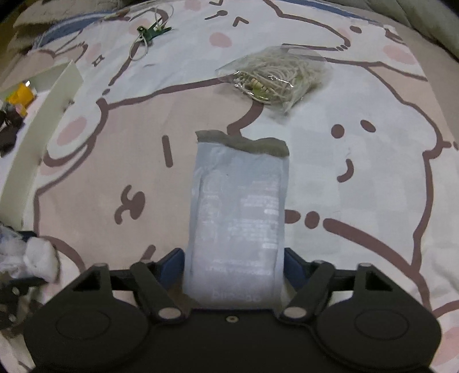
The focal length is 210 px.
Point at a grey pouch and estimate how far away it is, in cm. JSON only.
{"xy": [235, 251], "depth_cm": 12.3}
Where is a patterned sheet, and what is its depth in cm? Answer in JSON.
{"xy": [373, 182], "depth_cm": 17.1}
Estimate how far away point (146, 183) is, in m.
0.178
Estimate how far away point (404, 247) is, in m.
0.149
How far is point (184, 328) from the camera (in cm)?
5.1
